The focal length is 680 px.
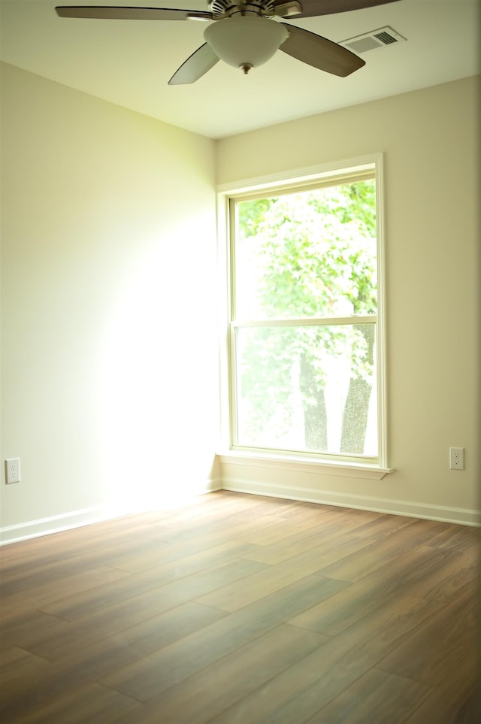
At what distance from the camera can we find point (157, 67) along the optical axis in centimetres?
346

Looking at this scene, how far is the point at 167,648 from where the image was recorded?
224cm

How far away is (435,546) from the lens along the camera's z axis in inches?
132

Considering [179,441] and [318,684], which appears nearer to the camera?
[318,684]

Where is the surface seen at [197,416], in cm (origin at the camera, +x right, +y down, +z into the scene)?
(-30, 38, 466)

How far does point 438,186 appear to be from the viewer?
384cm

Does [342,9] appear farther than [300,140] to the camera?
No

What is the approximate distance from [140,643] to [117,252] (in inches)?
97.0

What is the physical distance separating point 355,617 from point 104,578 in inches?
44.5

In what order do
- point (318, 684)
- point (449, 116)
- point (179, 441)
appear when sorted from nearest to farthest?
point (318, 684), point (449, 116), point (179, 441)

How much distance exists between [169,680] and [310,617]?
0.66 meters

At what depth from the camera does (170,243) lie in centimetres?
447

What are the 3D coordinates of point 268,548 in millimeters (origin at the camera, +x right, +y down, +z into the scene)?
(140, 924, 3354)

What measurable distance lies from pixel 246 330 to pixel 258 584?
2.28 metres

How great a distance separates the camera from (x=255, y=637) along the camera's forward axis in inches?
91.1

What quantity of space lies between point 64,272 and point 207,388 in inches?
55.1

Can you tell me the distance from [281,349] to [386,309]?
2.81 feet

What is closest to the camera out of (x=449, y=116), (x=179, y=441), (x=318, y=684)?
(x=318, y=684)

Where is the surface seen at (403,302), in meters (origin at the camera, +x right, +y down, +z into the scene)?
(0.96, -0.35, 3.98)

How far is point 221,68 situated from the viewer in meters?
3.49

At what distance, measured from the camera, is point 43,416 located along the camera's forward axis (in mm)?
3660

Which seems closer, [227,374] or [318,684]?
[318,684]

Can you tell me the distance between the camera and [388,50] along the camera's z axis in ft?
10.9
